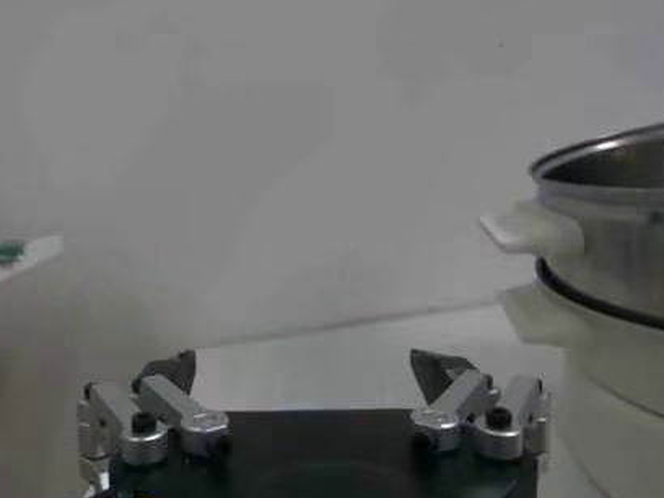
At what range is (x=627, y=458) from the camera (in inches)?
13.30

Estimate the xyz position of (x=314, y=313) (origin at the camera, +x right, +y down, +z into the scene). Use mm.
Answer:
(-26, 89, 751)

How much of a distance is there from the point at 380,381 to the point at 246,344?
0.233 m

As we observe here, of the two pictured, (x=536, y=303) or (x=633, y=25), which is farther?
(x=633, y=25)

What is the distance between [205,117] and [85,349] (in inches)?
15.42

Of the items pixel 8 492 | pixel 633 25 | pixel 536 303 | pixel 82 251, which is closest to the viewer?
pixel 536 303

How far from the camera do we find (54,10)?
0.656m

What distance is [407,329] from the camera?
0.701 m

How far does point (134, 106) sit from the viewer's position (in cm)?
68.5

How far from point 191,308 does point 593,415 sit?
538 millimetres

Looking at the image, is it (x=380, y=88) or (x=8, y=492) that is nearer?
(x=380, y=88)

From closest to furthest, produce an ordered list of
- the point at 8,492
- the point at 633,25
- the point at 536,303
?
the point at 536,303 → the point at 633,25 → the point at 8,492

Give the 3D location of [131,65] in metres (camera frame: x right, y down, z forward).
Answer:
(-0.265, -0.241, 0.672)

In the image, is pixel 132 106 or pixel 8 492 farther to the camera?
pixel 8 492

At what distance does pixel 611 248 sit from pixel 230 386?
17.94 inches

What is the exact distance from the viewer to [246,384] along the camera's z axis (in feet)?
2.060

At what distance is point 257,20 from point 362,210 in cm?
27.6

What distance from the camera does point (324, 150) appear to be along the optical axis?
69.5cm

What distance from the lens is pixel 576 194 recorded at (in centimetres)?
31.4

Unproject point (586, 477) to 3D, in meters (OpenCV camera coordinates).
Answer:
(0.179, 0.161, 0.401)

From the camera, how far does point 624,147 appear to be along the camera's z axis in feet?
1.508

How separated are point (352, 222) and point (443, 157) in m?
0.142

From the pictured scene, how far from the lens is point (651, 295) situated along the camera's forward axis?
0.288m
